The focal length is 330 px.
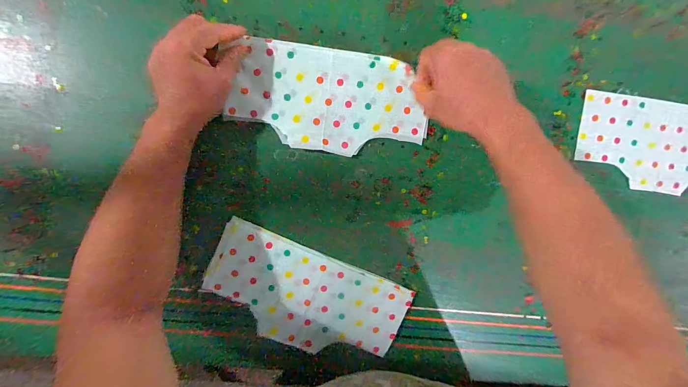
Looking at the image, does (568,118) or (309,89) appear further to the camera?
(568,118)

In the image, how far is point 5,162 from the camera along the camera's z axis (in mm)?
442

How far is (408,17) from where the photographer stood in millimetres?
466

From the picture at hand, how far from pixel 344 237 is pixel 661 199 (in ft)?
1.76

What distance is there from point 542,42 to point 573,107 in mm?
109

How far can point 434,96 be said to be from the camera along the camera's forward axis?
0.38 m

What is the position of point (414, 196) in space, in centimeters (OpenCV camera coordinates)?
(10.6, 0.5, 49.3)

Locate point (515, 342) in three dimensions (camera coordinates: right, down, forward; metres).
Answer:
(0.252, 0.219, 0.483)

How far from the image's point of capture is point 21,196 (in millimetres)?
458

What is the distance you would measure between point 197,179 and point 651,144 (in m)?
0.68

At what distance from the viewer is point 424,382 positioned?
0.44 meters

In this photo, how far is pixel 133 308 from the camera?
368 millimetres

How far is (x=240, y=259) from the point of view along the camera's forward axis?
47.0cm

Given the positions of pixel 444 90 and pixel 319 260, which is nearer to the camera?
pixel 444 90

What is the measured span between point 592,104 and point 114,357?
0.70 m

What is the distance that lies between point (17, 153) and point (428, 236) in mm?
589

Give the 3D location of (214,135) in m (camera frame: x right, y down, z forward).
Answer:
(-0.171, -0.077, 0.433)

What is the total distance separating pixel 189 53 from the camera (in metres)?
0.38

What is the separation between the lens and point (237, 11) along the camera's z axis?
17.31 inches

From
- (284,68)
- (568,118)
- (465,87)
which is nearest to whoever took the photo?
(465,87)

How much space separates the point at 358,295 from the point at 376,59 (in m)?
0.34

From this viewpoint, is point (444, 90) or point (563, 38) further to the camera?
point (563, 38)

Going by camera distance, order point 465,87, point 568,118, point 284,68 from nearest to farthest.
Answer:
point 465,87 → point 284,68 → point 568,118
